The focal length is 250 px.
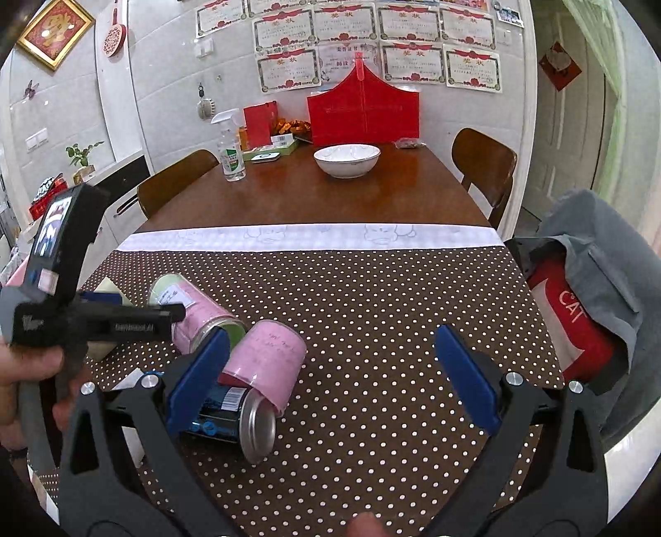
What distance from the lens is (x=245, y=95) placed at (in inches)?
38.80

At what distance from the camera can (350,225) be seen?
0.43m

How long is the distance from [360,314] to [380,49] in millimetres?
1088

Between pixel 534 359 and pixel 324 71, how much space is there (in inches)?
46.44

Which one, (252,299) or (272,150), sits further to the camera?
(272,150)

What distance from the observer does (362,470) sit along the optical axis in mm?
146

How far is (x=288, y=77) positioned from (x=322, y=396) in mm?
1186

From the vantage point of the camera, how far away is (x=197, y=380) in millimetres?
77

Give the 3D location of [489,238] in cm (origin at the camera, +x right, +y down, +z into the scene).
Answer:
(26.0, -2.8, 36.2)

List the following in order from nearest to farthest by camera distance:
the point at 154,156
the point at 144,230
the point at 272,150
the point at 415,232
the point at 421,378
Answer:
the point at 421,378, the point at 415,232, the point at 144,230, the point at 272,150, the point at 154,156

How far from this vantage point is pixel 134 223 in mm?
1152

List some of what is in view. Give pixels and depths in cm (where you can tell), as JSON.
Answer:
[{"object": "grey-covered chair", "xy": [595, 298]}, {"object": "blue can", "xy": [236, 417], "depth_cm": 13.5}, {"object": "white bowl", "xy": [347, 159]}, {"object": "pink paper-wrapped cup", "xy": [269, 364], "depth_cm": 18.1}, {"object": "spray bottle", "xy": [231, 149], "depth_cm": 66.3}]

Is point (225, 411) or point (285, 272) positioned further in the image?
point (285, 272)

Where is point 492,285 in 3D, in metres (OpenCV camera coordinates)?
(0.209, 0.039, 0.283)

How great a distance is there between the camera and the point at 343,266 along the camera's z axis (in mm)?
347

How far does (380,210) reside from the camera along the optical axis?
0.47 meters

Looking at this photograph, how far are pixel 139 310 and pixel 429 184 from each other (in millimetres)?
590

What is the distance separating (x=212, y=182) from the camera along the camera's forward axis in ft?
2.43
